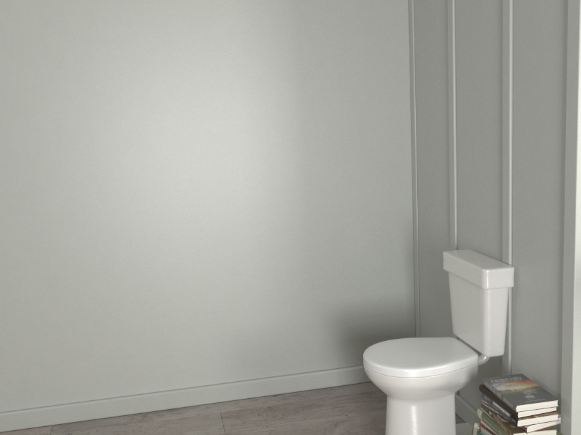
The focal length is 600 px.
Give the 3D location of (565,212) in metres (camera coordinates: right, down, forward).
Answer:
(0.85, -0.02, 1.91)

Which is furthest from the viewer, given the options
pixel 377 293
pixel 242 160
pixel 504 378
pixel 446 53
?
pixel 377 293

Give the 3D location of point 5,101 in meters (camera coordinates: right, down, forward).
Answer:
(-1.22, -0.50, 2.53)

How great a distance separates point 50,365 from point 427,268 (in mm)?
1826

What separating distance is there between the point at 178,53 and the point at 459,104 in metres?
1.23

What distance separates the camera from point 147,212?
2734mm

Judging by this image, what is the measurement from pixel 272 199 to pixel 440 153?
2.58 ft

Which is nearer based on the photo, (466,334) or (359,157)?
(466,334)

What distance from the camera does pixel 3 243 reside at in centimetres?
261

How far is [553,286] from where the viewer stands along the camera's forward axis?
2.02 m

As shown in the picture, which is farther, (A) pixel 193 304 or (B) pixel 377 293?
(B) pixel 377 293

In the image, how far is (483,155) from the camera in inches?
93.0

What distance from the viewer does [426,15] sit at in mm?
2712

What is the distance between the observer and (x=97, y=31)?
101 inches

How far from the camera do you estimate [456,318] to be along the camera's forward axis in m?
2.46

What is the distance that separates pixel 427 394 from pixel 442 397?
11 cm

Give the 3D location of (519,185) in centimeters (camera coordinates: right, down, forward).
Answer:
(80, -11, 215)

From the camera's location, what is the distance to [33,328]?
8.85ft

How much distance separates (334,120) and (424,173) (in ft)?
1.61

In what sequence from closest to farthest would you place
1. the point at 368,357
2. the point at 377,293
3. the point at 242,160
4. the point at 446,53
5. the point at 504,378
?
1. the point at 504,378
2. the point at 368,357
3. the point at 446,53
4. the point at 242,160
5. the point at 377,293

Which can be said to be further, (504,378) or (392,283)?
(392,283)

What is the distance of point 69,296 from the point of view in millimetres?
2714

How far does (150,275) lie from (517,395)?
1618 mm
